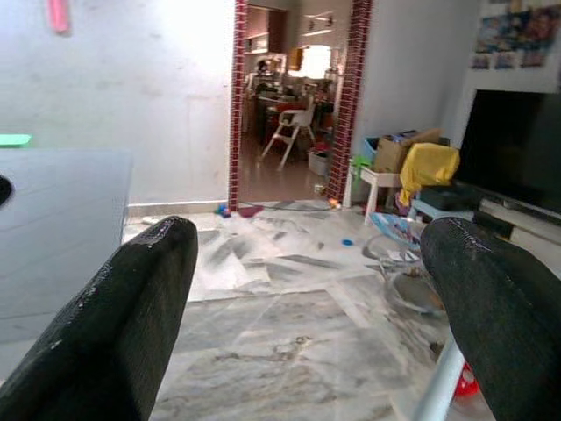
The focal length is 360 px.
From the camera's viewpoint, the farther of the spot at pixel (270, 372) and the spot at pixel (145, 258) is the spot at pixel (270, 372).
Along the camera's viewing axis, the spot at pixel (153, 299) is 6.9 cm out.
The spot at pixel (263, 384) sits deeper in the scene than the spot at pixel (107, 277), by 106.6 cm.
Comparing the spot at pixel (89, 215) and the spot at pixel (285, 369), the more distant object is the spot at pixel (285, 369).
